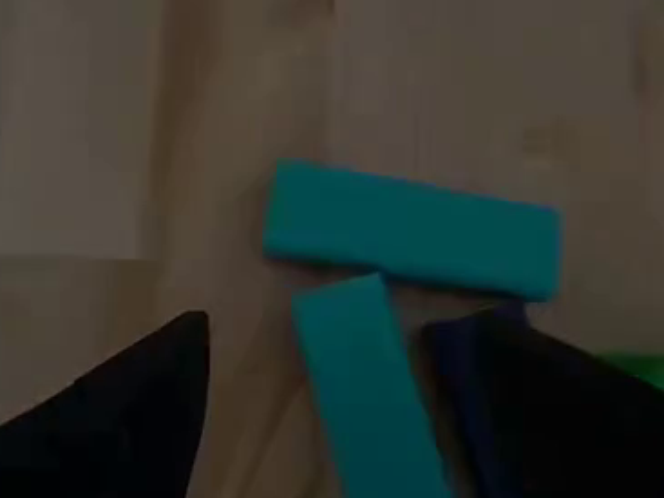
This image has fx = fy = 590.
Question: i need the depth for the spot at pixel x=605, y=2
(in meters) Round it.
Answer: Approximately 0.19 m

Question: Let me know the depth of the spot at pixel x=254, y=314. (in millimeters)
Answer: Approximately 158 mm

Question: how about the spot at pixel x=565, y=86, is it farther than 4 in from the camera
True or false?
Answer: True

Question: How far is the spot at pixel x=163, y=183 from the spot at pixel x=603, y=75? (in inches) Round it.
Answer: Approximately 5 in

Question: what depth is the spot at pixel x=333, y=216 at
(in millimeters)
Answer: Approximately 150 mm

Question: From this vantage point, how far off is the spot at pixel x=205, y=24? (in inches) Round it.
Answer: Approximately 7 in

